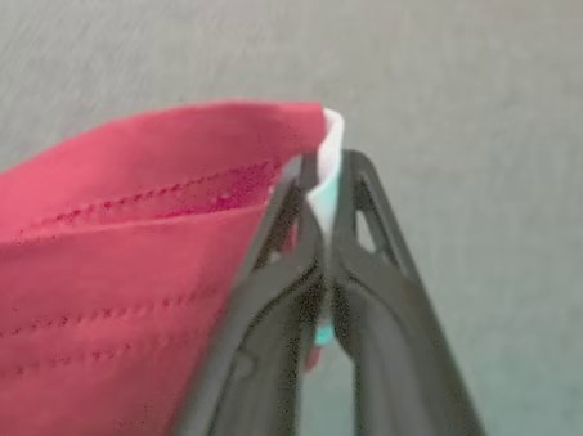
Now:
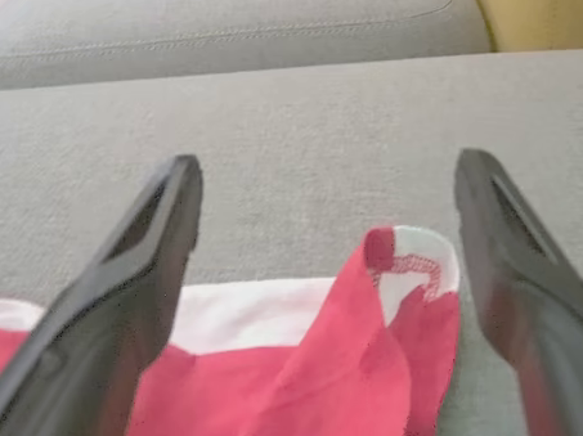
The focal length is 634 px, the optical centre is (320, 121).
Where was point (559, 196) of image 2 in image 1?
[417, 122]
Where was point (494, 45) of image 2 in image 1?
out of view
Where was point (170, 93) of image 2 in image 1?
out of view
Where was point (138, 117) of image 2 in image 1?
out of view
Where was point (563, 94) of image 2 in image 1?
out of view
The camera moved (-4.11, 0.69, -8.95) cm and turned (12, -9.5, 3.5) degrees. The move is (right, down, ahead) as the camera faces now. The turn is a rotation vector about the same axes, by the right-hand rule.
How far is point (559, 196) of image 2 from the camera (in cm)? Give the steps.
In image 1: (417, 122)
Lens distortion: small
Corrected for the turn = (417, 122) rotated by (-12, 9.5, -3.5) degrees = (536, 250)
Parallax in y = 250 − 196 = 54 px
Pixels from centre = 250 − 121 = 129 px
Depth = (focal length × move down − pixels from centre × move ahead) / parallax = (634 × 0.69 − 129 × (-8.95)) / 54 = (437.46 − (-1154.55)) / 54 = 1592.01 / 54 = 29.5 cm
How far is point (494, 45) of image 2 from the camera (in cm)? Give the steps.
In image 1: out of view, so can't triangulate
Estimated depth ≈ 67.8 cm
